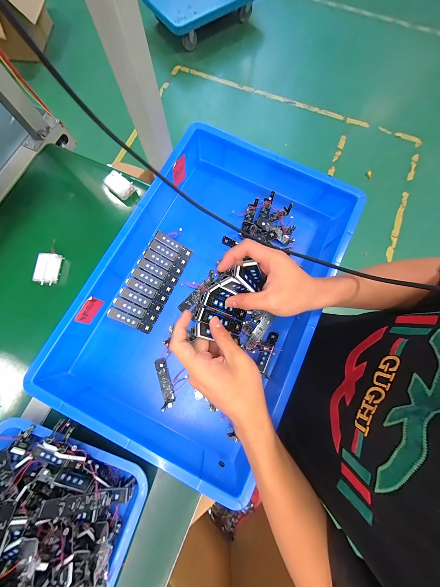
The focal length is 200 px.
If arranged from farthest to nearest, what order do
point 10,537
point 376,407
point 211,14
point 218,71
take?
1. point 218,71
2. point 211,14
3. point 10,537
4. point 376,407

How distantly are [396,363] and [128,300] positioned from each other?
0.397m

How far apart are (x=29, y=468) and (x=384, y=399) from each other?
0.506 m

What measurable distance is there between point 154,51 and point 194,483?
2.541 meters

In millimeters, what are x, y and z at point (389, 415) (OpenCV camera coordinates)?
(167, 121, 197)

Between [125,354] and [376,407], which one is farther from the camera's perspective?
[125,354]

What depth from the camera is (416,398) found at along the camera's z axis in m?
0.192

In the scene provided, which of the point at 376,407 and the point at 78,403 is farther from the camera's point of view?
the point at 78,403

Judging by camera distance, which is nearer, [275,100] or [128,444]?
[128,444]

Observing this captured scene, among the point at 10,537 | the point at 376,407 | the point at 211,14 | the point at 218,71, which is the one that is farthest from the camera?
the point at 218,71

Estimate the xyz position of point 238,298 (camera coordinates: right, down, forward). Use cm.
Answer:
(2.4, 0.6, 24.7)

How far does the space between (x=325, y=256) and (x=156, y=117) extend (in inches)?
15.10

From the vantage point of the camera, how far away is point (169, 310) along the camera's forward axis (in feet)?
1.251

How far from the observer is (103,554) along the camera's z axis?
0.920 feet

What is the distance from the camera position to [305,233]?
0.419m

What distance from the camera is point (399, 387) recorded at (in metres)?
0.211

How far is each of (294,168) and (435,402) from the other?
15.48 inches

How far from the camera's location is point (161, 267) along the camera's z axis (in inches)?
15.00

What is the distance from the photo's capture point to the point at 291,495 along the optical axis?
0.699 feet

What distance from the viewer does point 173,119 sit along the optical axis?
5.517 feet

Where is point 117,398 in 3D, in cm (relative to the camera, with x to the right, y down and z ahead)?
(-18.1, 18.4, 35.0)

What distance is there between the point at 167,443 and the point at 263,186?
51.9 cm

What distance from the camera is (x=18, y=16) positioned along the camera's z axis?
4.523ft
